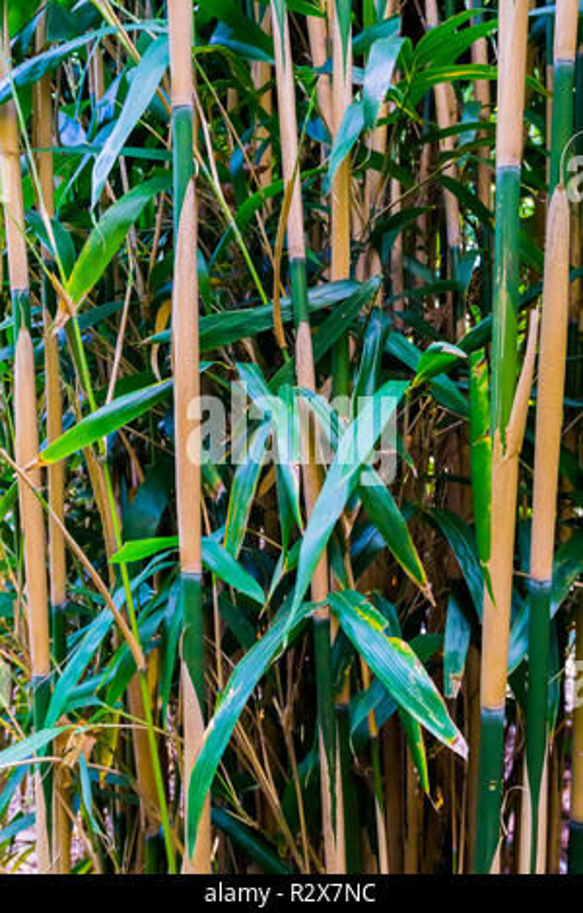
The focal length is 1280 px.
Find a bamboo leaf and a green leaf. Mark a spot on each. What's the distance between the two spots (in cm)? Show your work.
Bamboo leaf: at (395, 667), depth ~ 116.3 cm
Green leaf: at (344, 478), depth ~ 115.0 cm
Difference across the image ~ 17.8 cm
Depth difference = 116.3 - 115.0 = 1.3 cm
Straight-line distance = sqrt(difference across the image**2 + depth difference**2) = sqrt(17.8**2 + 1.3**2) = 17.8 cm
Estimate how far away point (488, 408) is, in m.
1.198
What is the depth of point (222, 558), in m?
1.250
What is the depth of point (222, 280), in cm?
152.9
